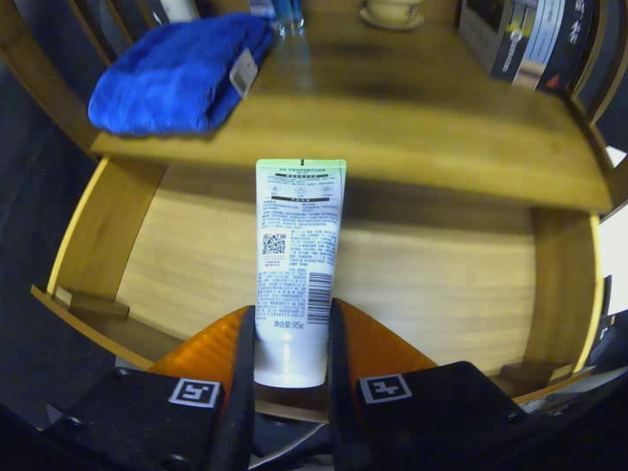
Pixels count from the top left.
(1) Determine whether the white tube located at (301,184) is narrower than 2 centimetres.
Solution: No
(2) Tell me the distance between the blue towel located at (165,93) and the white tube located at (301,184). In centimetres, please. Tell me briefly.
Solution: About 16.4 centimetres apart.
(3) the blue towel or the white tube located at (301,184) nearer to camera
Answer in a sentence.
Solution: The white tube is the nearer one.
